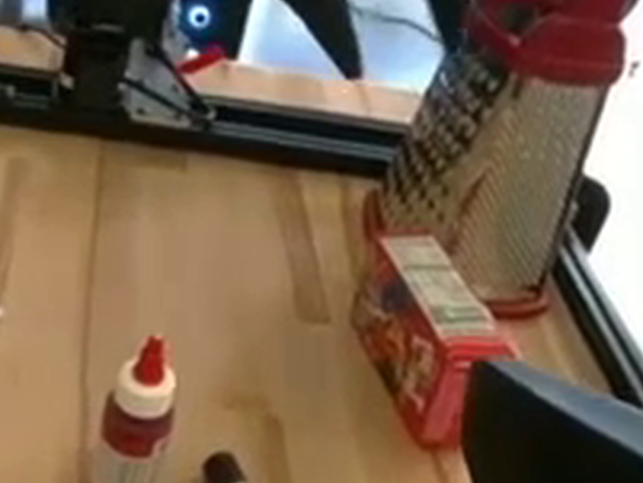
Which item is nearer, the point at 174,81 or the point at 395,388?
the point at 395,388

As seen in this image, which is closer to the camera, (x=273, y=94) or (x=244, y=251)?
(x=244, y=251)

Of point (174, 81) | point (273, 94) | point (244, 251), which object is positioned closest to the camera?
point (244, 251)

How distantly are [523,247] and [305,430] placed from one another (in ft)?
0.727

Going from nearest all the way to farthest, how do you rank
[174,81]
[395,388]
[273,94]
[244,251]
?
[395,388]
[244,251]
[174,81]
[273,94]

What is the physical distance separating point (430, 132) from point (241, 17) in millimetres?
1858

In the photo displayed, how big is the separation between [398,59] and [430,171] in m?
2.597

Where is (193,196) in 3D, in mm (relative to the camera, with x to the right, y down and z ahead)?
(-100, -35, 808)

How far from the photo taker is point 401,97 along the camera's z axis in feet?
3.313

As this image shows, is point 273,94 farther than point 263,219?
Yes

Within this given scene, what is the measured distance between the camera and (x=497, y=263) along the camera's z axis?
76.5 centimetres

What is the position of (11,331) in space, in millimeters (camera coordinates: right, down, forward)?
(-192, 56, 626)

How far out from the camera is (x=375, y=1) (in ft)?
11.960

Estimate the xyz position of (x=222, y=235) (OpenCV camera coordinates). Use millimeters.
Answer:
(-75, -5, 776)

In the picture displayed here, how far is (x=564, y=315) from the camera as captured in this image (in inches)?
31.67

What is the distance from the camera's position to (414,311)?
0.647m

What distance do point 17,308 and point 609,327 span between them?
408 millimetres

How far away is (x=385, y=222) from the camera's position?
82.3 cm

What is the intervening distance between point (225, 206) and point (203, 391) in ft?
0.699

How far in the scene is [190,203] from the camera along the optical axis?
79.8 cm

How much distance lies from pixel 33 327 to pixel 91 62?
0.890ft

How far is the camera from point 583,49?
68.7 cm

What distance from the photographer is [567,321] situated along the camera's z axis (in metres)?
0.798
